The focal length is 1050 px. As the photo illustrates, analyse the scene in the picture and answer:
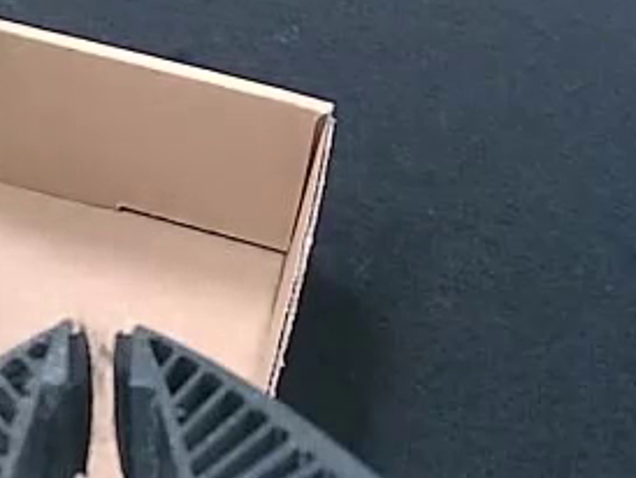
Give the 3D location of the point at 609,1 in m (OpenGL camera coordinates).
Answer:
(0.110, 0.092, -0.418)

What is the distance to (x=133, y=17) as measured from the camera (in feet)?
1.175

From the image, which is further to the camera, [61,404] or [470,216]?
[470,216]

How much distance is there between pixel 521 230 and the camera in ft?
1.040

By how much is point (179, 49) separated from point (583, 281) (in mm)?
147

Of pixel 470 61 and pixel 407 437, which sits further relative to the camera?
pixel 470 61

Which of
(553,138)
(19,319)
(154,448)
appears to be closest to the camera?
(154,448)

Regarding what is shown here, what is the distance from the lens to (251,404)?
0.390 ft

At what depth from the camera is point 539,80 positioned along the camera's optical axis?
1.225 ft

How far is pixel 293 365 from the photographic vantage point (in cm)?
26.6

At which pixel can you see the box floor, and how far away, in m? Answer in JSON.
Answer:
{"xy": [49, 274], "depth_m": 0.269}

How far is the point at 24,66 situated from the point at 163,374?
0.513 ft

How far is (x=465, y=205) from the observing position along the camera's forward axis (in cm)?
32.0

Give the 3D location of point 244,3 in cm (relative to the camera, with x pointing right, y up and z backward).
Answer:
(-2.6, 8.5, -37.6)

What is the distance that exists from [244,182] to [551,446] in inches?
3.84

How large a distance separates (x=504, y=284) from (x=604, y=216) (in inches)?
1.87

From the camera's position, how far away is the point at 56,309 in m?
0.261

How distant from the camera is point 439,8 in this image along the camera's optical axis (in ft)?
1.295
